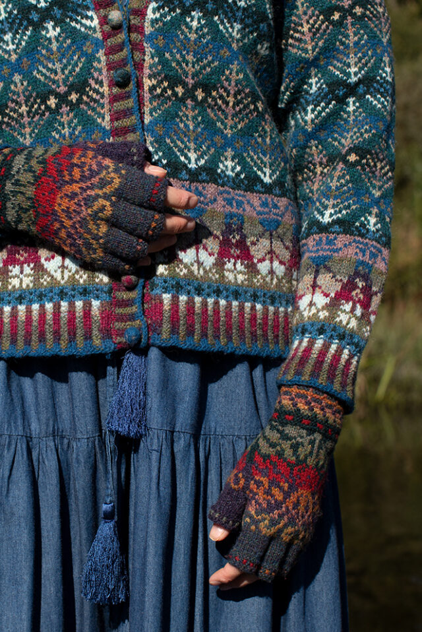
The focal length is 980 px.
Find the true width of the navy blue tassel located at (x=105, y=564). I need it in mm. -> 38
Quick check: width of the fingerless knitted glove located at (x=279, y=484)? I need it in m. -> 0.087
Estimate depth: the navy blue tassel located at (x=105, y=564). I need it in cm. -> 94.6
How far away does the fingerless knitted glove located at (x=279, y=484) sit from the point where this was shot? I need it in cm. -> 93.2
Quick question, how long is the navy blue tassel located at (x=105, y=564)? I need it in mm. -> 98
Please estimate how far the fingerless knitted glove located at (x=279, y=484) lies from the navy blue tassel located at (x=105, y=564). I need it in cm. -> 18.6
